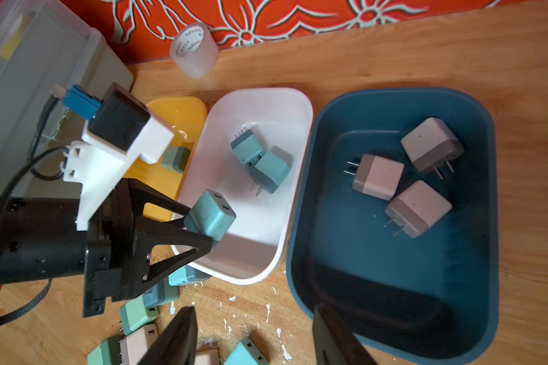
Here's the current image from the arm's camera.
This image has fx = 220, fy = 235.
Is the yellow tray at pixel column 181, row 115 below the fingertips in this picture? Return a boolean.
False
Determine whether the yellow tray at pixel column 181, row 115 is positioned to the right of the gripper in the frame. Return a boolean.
False
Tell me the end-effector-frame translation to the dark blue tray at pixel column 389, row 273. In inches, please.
6.0 in right, 3.9 in down, 4.9 in forward
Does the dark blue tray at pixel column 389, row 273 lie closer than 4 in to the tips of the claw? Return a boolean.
False
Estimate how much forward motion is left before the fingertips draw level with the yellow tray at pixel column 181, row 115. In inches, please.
14.9 in
